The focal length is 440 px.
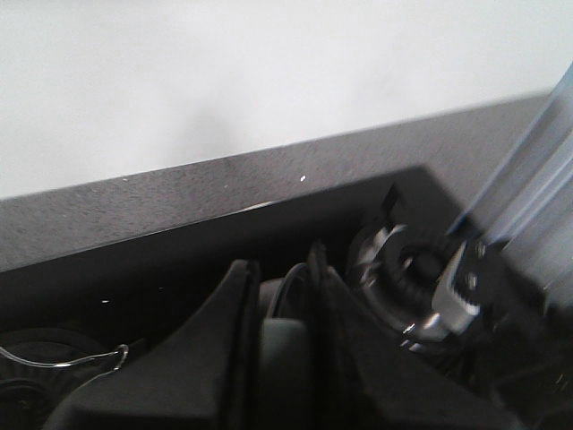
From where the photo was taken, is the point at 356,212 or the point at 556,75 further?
the point at 556,75

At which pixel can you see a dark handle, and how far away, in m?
(286, 359), 0.091 m

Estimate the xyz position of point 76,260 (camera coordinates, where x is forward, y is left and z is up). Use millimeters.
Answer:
(470, 224, -69)

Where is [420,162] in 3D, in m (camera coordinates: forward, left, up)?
(0.696, -0.210, 0.051)

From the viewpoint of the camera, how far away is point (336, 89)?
0.620 meters

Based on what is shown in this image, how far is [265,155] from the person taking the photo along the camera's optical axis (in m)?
0.646

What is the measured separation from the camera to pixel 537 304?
0.981 feet

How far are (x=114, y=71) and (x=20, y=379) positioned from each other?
29.0cm

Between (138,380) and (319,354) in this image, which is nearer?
(138,380)

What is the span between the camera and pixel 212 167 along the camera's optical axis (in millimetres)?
609

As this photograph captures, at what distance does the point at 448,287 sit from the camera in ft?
0.936

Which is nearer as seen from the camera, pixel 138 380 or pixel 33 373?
pixel 138 380

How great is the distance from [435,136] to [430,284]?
0.332 metres

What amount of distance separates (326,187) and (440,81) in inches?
10.93

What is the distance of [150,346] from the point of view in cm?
42.3

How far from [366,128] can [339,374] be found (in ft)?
2.236

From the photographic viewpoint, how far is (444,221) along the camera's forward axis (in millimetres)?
617

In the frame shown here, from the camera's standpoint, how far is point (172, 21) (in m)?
0.438
